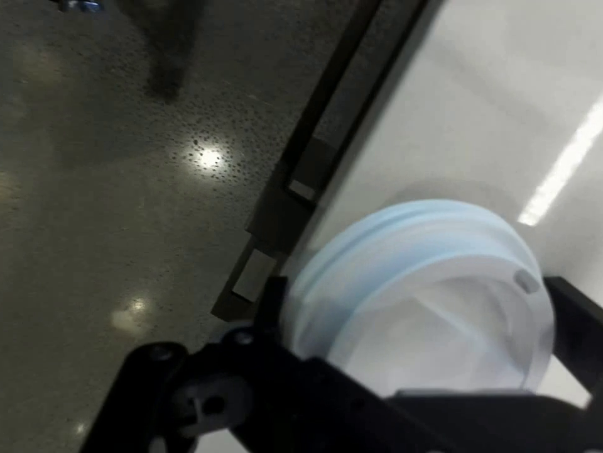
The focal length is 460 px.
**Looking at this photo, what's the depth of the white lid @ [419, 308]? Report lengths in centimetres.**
Somewhere near 14.2 centimetres.

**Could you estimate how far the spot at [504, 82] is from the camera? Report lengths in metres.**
Roughly 0.141 metres from the viewpoint.

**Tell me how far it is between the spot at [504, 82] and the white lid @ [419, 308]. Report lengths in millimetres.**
I'd say 75 millimetres.

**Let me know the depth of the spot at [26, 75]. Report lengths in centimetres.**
Looks like 105.7 centimetres.

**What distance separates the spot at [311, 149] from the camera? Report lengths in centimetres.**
I'd estimate 26.7 centimetres.

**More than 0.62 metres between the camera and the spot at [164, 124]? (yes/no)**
Yes

